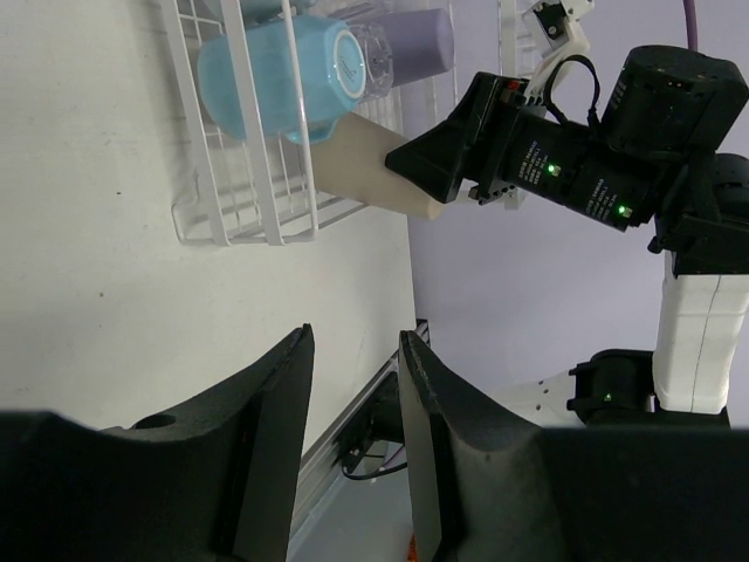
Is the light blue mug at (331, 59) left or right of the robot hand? left
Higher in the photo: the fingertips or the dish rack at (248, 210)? the dish rack at (248, 210)
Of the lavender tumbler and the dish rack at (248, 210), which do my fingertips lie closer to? the dish rack
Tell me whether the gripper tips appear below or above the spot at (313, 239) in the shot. below
